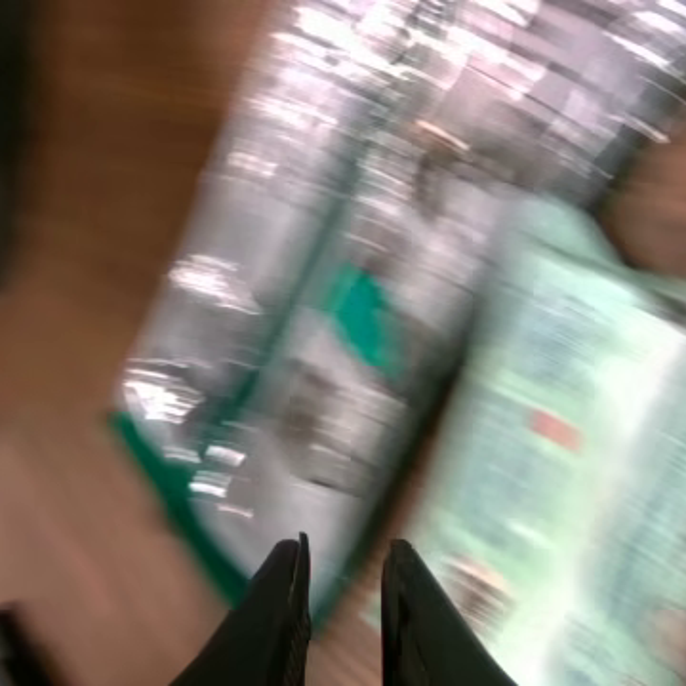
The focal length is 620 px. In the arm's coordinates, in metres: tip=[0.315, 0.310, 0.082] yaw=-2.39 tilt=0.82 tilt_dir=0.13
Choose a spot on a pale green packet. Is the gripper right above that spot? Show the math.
Pale green packet: pixel (679, 418)
Going straight down, the gripper lands at: (551, 486)
Gap right in the image ≈ 0.030 m
Gap up in the image ≈ 0.020 m
Image right, in the arm's axes = (cos(yaw), sin(yaw)) = (cos(-2.39), sin(-2.39)) = (-0.731, -0.683)
Image up, in the arm's axes = (-sin(yaw), cos(yaw)) = (0.683, -0.731)
Move = gap right × image right + gap up × image up = 0.030 × (-0.731, -0.683) + 0.020 × (0.683, -0.731) = (-0.008, -0.035) m
New position = tip + move = (0.315, 0.310) + (-0.008, -0.035) = (0.307, 0.275) m
Length of the move = √((-0.008)² + (-0.035)²) = 0.036 m
Lined up (within 0.02 m)? 0.036 ≥ 0.02, so no
